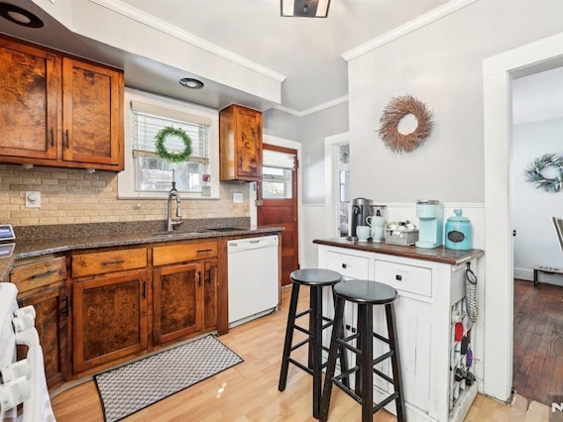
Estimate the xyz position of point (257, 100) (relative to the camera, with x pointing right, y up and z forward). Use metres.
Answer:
(-0.25, 1.17, 2.95)

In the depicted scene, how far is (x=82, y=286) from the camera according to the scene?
1928 millimetres

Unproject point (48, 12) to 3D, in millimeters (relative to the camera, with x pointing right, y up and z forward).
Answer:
(-1351, 1155, 1675)

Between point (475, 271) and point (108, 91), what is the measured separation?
2994 millimetres

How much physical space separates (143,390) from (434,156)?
257cm

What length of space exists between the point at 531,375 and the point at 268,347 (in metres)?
1.93

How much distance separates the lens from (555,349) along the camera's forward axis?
217 cm

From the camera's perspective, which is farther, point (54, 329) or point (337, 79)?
point (337, 79)

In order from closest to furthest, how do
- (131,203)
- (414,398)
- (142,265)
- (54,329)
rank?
(414,398)
(54,329)
(142,265)
(131,203)

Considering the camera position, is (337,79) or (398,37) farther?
(337,79)

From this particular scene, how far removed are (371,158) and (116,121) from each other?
84.1 inches

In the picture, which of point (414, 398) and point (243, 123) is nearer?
point (414, 398)

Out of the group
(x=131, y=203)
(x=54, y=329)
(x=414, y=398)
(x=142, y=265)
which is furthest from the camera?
(x=131, y=203)

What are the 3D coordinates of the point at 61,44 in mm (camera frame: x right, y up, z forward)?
(-1514, 1157, 1991)

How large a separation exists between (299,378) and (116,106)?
253cm

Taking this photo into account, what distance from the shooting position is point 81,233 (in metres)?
2.37

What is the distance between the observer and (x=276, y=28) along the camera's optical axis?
2.23m

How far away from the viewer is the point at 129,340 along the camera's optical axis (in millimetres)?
2115

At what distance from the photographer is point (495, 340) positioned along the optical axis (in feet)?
5.49

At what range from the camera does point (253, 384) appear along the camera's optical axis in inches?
74.2

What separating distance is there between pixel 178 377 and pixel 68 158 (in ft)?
5.83

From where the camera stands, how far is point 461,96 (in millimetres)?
1837

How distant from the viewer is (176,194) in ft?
9.08
